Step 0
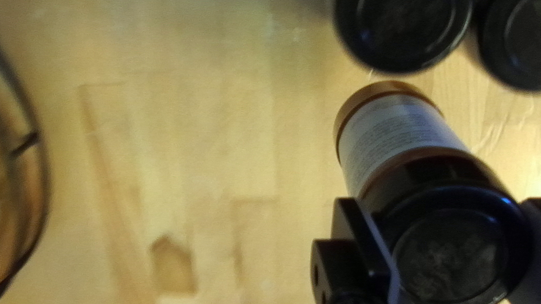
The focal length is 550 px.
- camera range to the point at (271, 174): 32.6 centimetres
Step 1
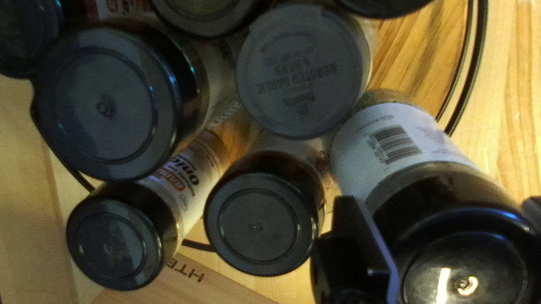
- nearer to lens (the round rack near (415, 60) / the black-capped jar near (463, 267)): the black-capped jar
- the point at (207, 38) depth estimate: 18.8 centimetres
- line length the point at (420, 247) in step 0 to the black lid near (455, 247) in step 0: 0.9 centimetres
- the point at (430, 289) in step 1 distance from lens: 14.0 centimetres
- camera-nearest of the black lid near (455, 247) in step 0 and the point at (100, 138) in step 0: the black lid near (455, 247) in step 0
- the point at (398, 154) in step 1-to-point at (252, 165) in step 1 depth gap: 4.1 centimetres
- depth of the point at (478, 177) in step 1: 15.1 centimetres
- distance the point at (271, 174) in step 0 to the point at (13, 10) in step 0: 17.1 centimetres
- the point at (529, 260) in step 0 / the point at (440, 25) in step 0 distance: 7.8 centimetres
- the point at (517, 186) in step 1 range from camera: 31.7 centimetres
